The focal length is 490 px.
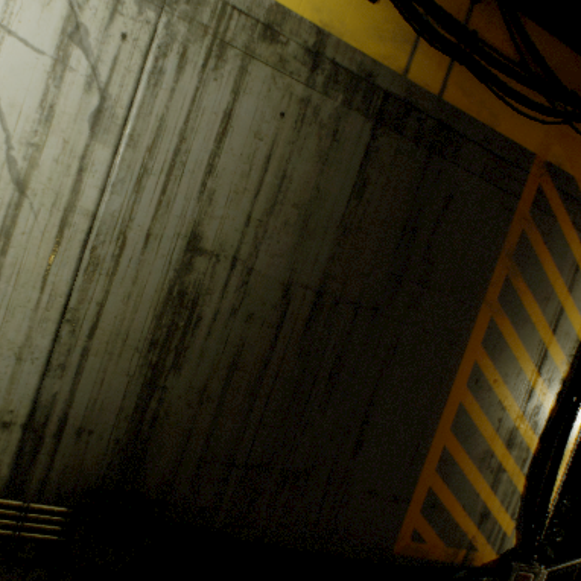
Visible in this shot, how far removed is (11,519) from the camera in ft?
11.6

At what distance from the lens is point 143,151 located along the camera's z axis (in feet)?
12.1

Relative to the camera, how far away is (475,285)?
5.30 meters

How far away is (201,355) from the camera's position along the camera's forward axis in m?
4.08

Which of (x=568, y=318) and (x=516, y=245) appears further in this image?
(x=568, y=318)

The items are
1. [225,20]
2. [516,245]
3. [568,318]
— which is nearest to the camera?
[225,20]

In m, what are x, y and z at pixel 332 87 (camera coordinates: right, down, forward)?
(0.33, -1.73, 4.32)

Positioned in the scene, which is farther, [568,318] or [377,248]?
[568,318]

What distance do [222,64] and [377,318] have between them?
265 centimetres

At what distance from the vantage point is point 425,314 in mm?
5063

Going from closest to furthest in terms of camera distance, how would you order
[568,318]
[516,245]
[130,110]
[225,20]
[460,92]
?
[130,110] < [225,20] < [460,92] < [516,245] < [568,318]

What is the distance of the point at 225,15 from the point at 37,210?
6.91ft

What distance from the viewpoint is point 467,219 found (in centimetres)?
514

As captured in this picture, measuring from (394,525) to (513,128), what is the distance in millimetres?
4238

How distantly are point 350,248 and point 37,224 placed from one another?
8.80 ft

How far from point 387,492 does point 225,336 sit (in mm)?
2489

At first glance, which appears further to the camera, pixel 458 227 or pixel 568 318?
pixel 568 318

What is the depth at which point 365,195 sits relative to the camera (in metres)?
4.60

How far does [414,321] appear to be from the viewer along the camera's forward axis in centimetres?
502

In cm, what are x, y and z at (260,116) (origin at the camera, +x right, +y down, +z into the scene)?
(-27, -143, 407)

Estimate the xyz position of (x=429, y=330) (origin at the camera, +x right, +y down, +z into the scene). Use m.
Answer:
(1.36, 0.42, 5.11)

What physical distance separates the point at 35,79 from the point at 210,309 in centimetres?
215

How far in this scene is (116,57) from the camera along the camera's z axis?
352 centimetres
